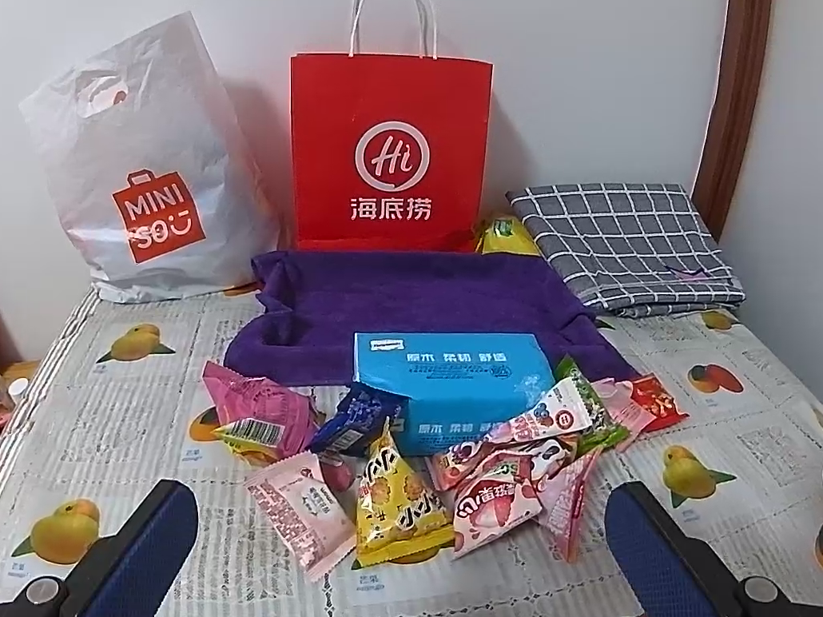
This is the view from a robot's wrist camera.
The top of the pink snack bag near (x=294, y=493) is 1.4 in above the tabletop.
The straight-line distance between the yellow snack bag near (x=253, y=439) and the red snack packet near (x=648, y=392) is 13.6 in.
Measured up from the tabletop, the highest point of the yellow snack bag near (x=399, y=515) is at 2.0 in.
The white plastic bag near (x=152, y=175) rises 11.7 in from the tabletop.
